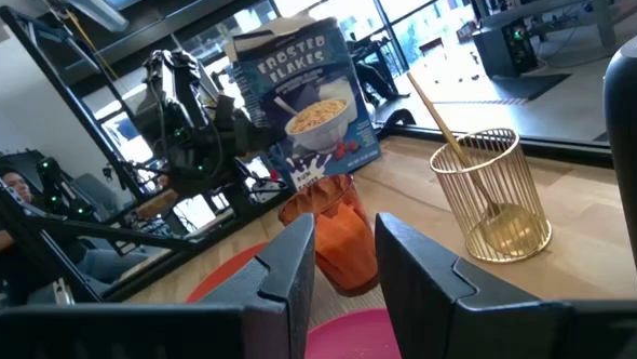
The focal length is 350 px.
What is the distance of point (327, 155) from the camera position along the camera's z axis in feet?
2.431

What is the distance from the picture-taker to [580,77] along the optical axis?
2.505 m

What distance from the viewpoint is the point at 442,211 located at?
499mm

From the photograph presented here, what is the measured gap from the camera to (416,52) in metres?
3.766

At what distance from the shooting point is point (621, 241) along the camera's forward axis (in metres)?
0.317

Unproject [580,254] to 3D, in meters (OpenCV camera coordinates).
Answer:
(0.241, 0.069, 0.324)

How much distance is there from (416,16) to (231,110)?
3.641 metres

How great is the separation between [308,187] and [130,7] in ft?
12.780

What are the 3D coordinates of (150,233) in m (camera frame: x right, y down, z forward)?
(-0.360, 0.114, 0.745)

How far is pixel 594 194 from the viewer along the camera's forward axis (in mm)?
383

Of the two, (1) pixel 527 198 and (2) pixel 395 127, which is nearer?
(1) pixel 527 198

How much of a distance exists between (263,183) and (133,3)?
3513 millimetres

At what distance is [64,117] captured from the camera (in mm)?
2587

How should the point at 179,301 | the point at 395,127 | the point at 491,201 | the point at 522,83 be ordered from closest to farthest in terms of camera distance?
1. the point at 491,201
2. the point at 179,301
3. the point at 395,127
4. the point at 522,83

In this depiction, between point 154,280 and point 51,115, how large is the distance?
2.524 m

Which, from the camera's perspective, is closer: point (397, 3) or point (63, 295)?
point (63, 295)

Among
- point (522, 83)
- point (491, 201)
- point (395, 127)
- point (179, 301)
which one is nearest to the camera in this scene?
point (491, 201)

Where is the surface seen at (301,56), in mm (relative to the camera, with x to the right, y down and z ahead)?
(-33, -240, 681)

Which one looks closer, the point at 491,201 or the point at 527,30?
the point at 491,201

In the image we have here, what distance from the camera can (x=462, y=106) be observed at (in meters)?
3.064

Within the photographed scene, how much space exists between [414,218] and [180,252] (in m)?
0.543

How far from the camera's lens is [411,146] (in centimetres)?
77.3

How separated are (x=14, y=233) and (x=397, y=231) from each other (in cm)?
80.0
